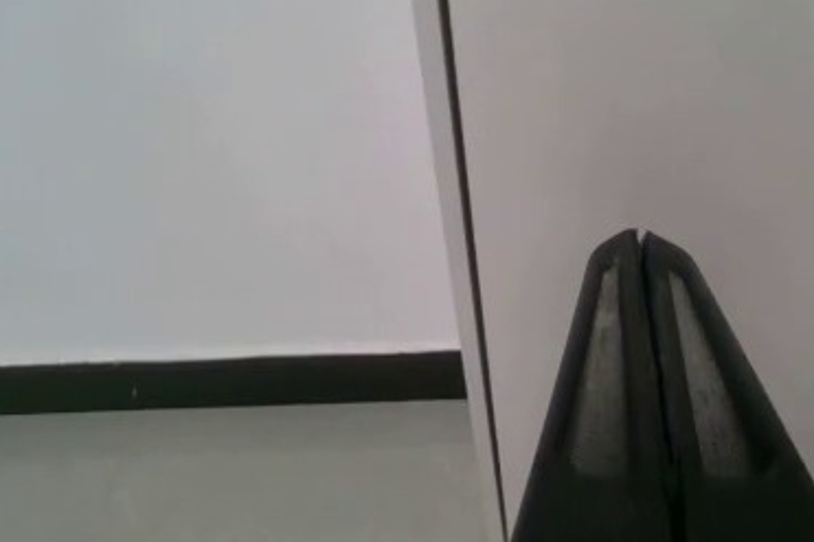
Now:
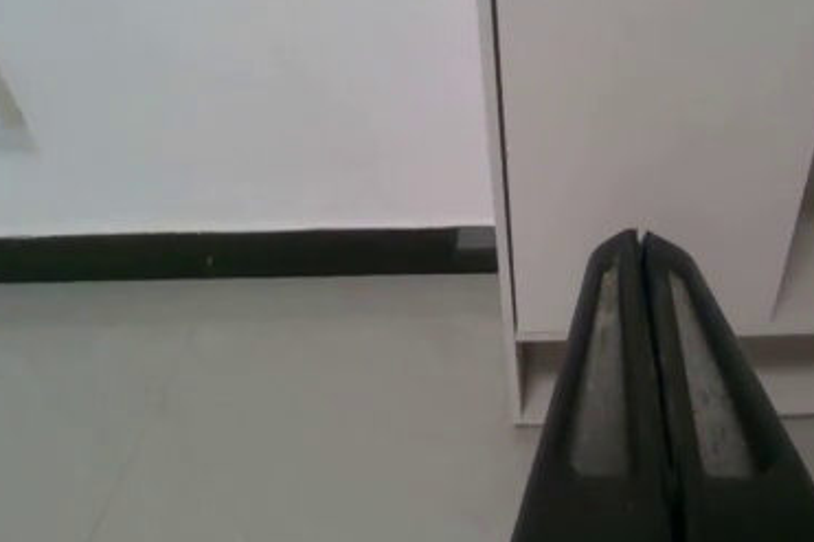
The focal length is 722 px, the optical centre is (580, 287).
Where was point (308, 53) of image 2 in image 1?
[235, 161]
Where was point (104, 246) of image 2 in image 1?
[0, 379]
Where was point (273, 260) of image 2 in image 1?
[210, 391]
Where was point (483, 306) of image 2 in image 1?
[467, 450]
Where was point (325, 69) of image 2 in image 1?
[259, 179]
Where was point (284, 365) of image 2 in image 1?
[217, 538]
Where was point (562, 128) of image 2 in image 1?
[560, 344]
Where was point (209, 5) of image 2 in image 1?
[101, 106]
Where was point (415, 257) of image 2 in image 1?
[384, 386]
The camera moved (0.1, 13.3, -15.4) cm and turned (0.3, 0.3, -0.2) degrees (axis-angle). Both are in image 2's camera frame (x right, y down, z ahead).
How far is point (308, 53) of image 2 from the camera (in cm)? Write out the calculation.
Same point in image 1: (235, 161)
Lens distortion: small
With the camera's turn undone = (235, 161) rotated by (-0.3, -0.3, 0.2) degrees = (231, 163)
Parallax in y = 163 − 53 = 110 px
Pixels from centre = 163 − 287 = -124 px
Depth = (focal length × move down − pixels from centre × move ahead) ÷ parallax = (722 × 13.3 − (-124) × (-15.4)) ÷ 110 = (9602.6 − 1909.6) ÷ 110 = 7693 ÷ 110 = 69.9 cm
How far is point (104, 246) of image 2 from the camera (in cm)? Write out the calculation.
Same point in image 1: (0, 379)
Lens distortion: small
With the camera's turn undone = (0, 379) rotated by (-0.3, -0.3, 0.2) degrees = (-7, 381)
Parallax in y = 381 − 246 = 135 px
Pixels from centre = 381 − 287 = 94 px
Depth = (focal length × move down − pixels from centre × move ahead) ÷ parallax = (722 × 13.3 − 94 × (-15.4)) ÷ 135 = (9602.6 − (-1447.6)) ÷ 135 = 11050.2 ÷ 135 = 81.9 cm
